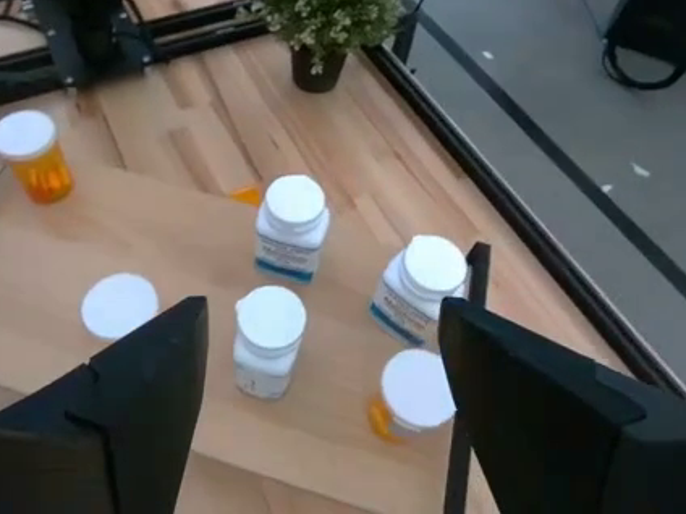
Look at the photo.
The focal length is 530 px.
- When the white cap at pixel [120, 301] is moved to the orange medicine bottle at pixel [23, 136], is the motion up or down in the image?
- up
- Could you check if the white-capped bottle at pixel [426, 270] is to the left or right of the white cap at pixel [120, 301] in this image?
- right
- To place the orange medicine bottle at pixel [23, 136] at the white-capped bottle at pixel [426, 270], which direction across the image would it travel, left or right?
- right
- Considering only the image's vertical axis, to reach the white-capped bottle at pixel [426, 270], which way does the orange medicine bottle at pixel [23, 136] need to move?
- down
